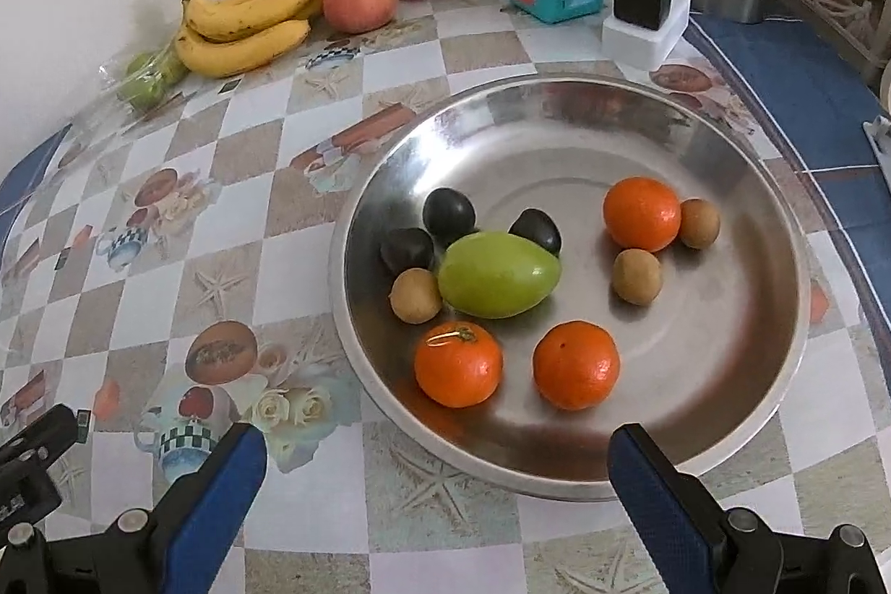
Query: Suppose you stand behind the camera facing the same way. Which shoulder, left or right, is the steel plate @ <710, 358> farther from?
A) right
B) left
Result: B
Query: To move the steel plate @ <710, 358> farther from the frame's centre, would a right or left pan of the camera help?
A) right
B) left
Result: B
Query: Claim one: the steel plate @ <710, 358> is longer than the green mango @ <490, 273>. Claim two: the steel plate @ <710, 358> is shorter than the green mango. Which one can be rejected, claim one or claim two?
A) claim two
B) claim one
Result: A
Query: From one position equally far from both, which of the steel plate @ <710, 358> or the green mango would only fit entirely in the frame at a wider zoom?
A) the steel plate
B) the green mango
Result: A
